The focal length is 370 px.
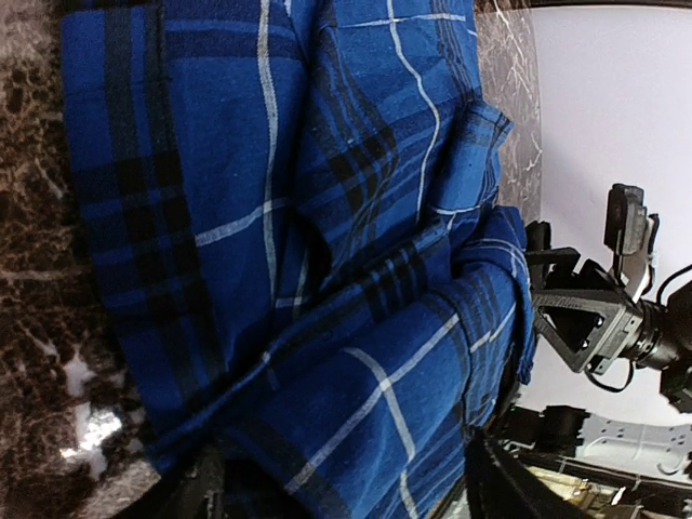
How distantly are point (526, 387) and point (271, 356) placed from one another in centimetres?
81.5

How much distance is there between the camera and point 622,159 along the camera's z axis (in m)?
0.53

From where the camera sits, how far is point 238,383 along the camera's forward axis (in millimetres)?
97

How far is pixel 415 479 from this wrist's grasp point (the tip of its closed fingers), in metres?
0.06

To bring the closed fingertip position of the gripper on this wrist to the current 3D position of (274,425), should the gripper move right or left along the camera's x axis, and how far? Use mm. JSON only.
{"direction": "left", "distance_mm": 19}

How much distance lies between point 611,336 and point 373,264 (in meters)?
0.22

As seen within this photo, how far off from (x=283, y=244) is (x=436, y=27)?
0.13 m

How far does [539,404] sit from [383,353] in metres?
0.81

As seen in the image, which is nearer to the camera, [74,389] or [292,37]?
[74,389]

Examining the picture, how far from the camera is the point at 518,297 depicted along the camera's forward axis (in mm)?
194

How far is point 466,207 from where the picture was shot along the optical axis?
18.4 cm

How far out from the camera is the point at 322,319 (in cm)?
11.9

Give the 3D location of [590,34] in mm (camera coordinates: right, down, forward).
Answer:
(483, -430, 496)

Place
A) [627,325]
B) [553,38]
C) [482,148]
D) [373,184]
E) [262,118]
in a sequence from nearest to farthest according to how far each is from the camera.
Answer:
[262,118] < [373,184] < [482,148] < [627,325] < [553,38]

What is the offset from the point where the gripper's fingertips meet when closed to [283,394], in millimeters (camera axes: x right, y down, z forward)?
(-18, -16, 9)

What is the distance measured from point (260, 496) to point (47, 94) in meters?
0.12

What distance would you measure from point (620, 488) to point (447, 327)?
3.009ft

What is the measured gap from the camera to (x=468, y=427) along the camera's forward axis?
0.528 ft

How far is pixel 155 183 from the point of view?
0.07 meters

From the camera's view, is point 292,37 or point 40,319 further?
point 292,37

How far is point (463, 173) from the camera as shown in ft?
0.54

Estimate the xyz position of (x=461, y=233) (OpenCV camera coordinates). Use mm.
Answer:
(67, -15, 191)

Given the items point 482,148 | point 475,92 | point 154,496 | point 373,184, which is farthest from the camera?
point 475,92

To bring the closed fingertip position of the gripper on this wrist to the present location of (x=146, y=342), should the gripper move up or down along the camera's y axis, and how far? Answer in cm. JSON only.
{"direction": "up", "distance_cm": 3.5}

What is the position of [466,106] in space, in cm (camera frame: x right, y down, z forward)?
(6.4, -7.6, 16.5)

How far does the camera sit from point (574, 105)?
22.00 inches

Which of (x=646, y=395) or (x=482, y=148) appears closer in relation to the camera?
(x=482, y=148)
